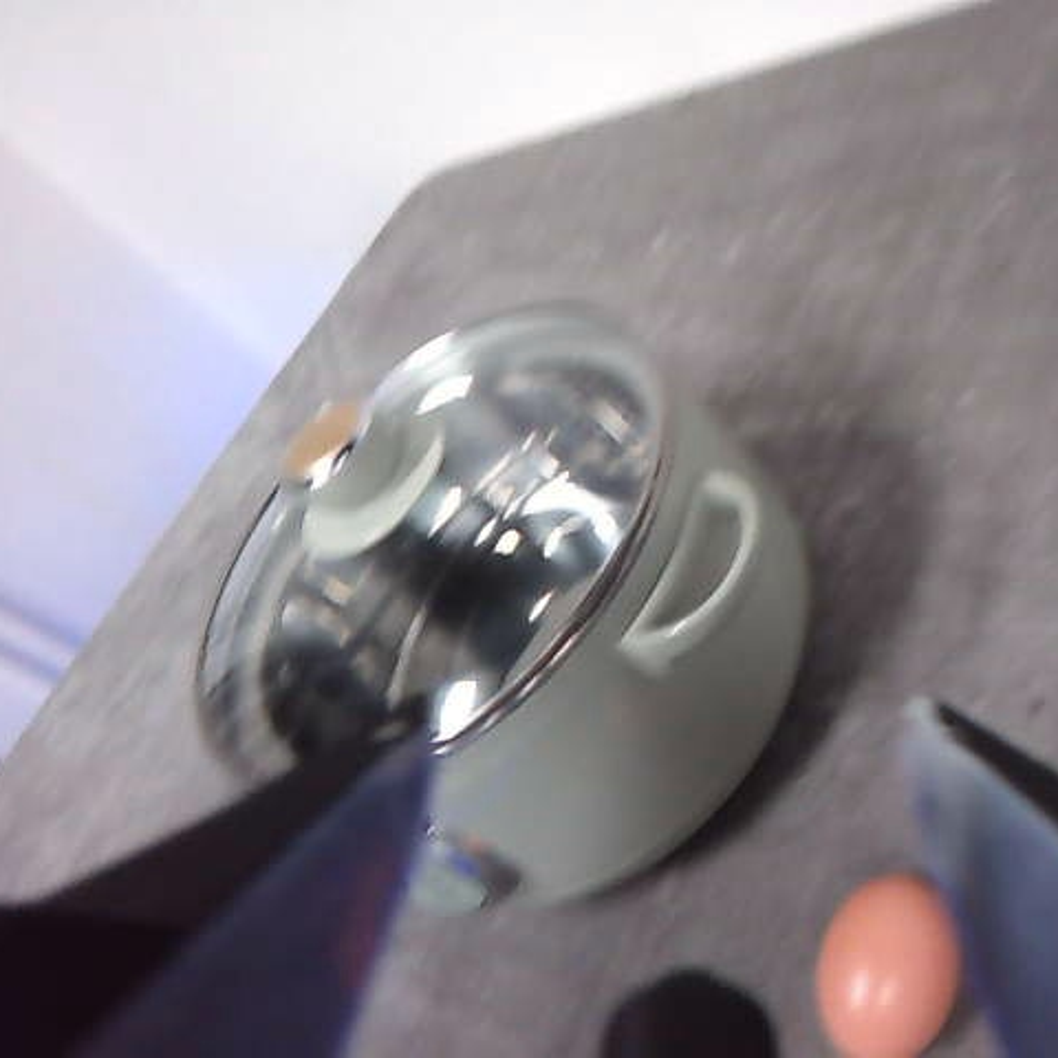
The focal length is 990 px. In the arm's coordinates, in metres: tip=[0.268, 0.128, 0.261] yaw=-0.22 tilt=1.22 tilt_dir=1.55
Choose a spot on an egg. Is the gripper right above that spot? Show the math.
Egg: at (889, 966)
Spot straight below the gripper: below the image
Gap right in the image ≈ -0.036 m
Gap up in the image ≈ 0.052 m
Image right, in the arm's axes = (cos(yaw), sin(yaw)) = (cos(-0.22), sin(-0.22)) = (0.976, -0.218)
Image up, in the arm's axes = (-sin(yaw), cos(yaw)) = (0.218, 0.976)
Move = gap right × image right + gap up × image up = -0.036 × (0.976, -0.218) + 0.052 × (0.218, 0.976) = (-0.024, 0.059) m
New position = tip + move = (0.268, 0.128) + (-0.024, 0.059) = (0.244, 0.187) m
Length of the move = √((-0.024)² + 0.059²) = 0.064 m
Lined up (within 0.02 m)? 0.064 ≥ 0.02, so no
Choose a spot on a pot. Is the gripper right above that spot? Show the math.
Pot: at (611, 662)
Spot straight below the gripper: below the image
Gap right in the image ≈ -0.089 m
Gap up in the image ≈ 0.126 m
Image right, in the arm's axes = (cos(yaw), sin(yaw)) = (cos(-0.22), sin(-0.22)) = (0.976, -0.218)
Image up, in the arm's axes = (-sin(yaw), cos(yaw)) = (0.218, 0.976)
Move = gap right × image right + gap up × image up = -0.089 × (0.976, -0.218) + 0.126 × (0.218, 0.976) = (-0.059, 0.142) m
New position = tip + move = (0.268, 0.128) + (-0.059, 0.142) = (0.209, 0.270) m
Length of the move = √((-0.059)² + 0.142²) = 0.154 m
Lined up (within 0.02 m)? 0.154 ≥ 0.02, so no
